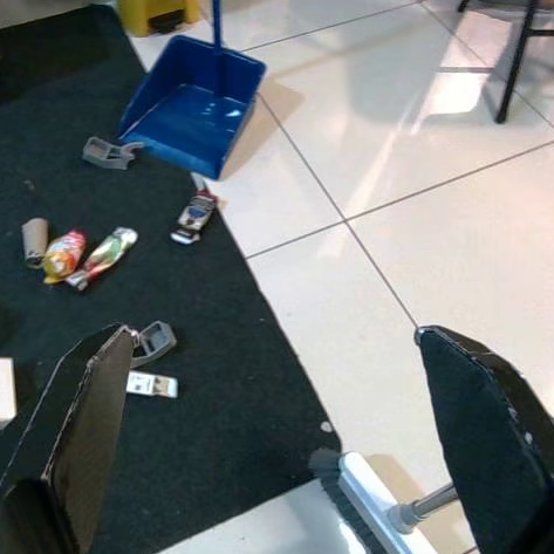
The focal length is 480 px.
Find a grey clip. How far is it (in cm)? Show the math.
Position in the image: (100, 152)
Opposite edges: (84, 150), (133, 157)
Size in the image = sqrt((133 - 84)^2 + (157 - 150)^2) = 49 px
Actual size: about 10.6 cm
Depth = focal length * actual size / size in the image = 480 * 10.6 / 49 = 103.8 cm
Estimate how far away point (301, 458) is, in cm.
75.1
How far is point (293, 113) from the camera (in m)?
1.112
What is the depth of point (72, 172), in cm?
100.4
